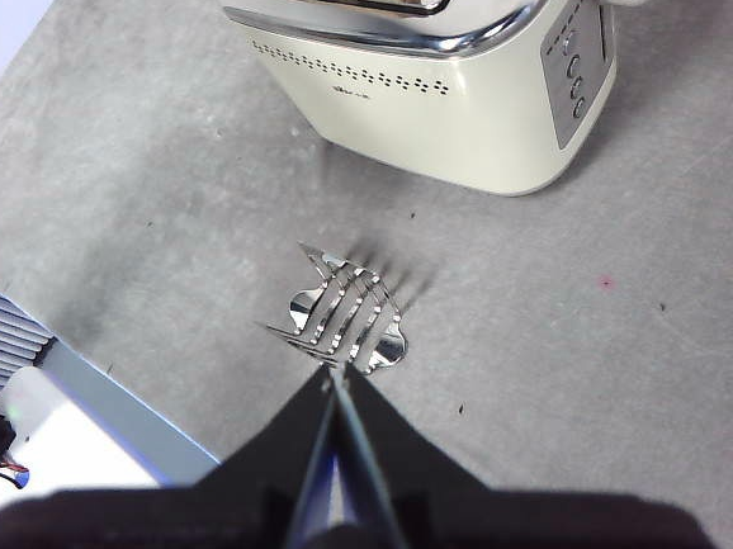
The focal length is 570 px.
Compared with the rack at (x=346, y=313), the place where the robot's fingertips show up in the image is lower.
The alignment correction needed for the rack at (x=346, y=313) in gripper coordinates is 0.3 inches to the right and 5.2 inches down.
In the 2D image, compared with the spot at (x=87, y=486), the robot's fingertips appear higher.
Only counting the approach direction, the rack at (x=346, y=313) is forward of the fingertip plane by 12.5 inches.
